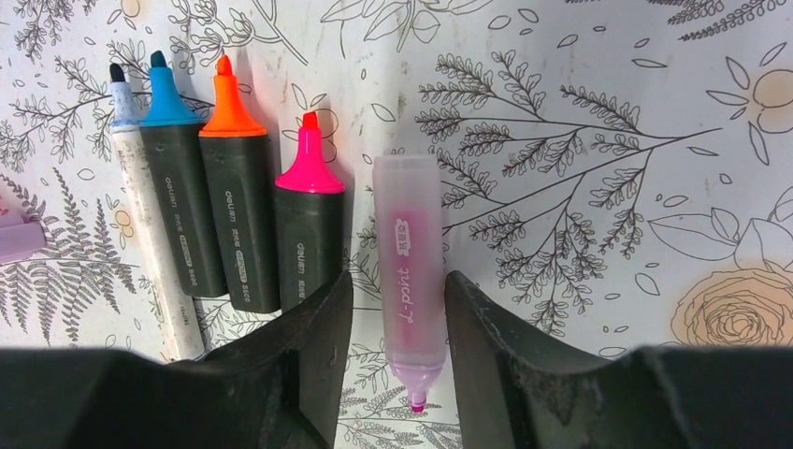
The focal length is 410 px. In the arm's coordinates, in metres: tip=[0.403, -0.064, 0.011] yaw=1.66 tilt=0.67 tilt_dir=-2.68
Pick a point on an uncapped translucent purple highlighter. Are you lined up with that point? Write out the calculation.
Uncapped translucent purple highlighter: pixel (409, 233)
Where the gripper would land if lowered straight down: (398, 278)
Offset right in the picture: about 0.006 m
Offset up in the picture: about 0.019 m
Picture right, in the arm's axes = (cos(yaw), sin(yaw)) = (cos(1.66), sin(1.66)) = (-0.089, 0.996)
Picture up, in the arm's axes = (-sin(yaw), cos(yaw)) = (-0.996, -0.089)
Move = offset right * picture right + offset up * picture up = 0.006 * (-0.089, 0.996) + 0.019 * (-0.996, -0.089) = (-0.019, 0.004) m
Goal = tip + move = (0.403, -0.064) + (-0.019, 0.004) = (0.384, -0.060) m
Length of the move = sqrt((-0.019)^2 + 0.004^2) = 0.019 m
Lined up (within 0.02 m)? 0.019 < 0.02, so yes
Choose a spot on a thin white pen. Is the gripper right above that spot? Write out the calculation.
Thin white pen: pixel (150, 224)
Where the gripper would land if lowered straight down: (398, 278)
Offset right in the picture: about -0.108 m
Offset up in the picture: about 0.015 m
Picture right, in the arm's axes = (cos(yaw), sin(yaw)) = (cos(1.66), sin(1.66)) = (-0.089, 0.996)
Picture up, in the arm's axes = (-sin(yaw), cos(yaw)) = (-0.996, -0.089)
Move = offset right * picture right + offset up * picture up = -0.108 * (-0.089, 0.996) + 0.015 * (-0.996, -0.089) = (-0.005, -0.109) m
Goal = tip + move = (0.403, -0.064) + (-0.005, -0.109) = (0.398, -0.173) m
Length of the move = sqrt((-0.005)^2 + (-0.109)^2) = 0.109 m
Lined up (within 0.02 m)? 0.109 >= 0.02, so no
